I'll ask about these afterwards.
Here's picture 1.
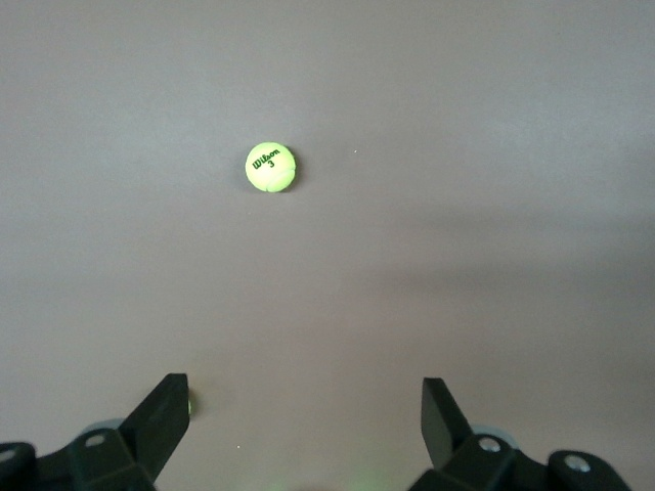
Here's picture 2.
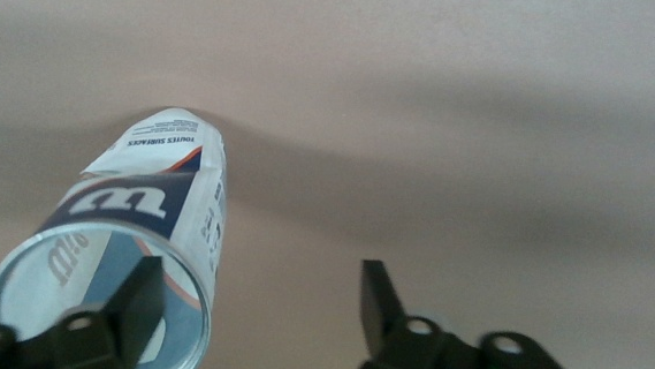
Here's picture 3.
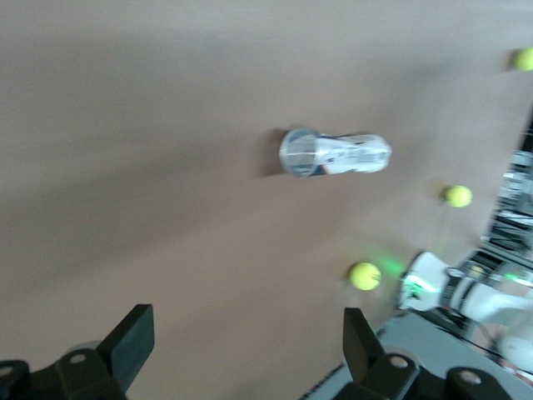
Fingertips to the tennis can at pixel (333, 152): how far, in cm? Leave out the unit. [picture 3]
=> 36.2
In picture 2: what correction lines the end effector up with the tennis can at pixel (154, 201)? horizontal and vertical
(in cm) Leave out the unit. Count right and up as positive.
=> [-4.2, +3.2]
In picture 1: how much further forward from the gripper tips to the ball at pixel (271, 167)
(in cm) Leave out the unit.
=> 38.1
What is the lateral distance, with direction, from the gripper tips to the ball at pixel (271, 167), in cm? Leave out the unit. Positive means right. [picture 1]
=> -6.9
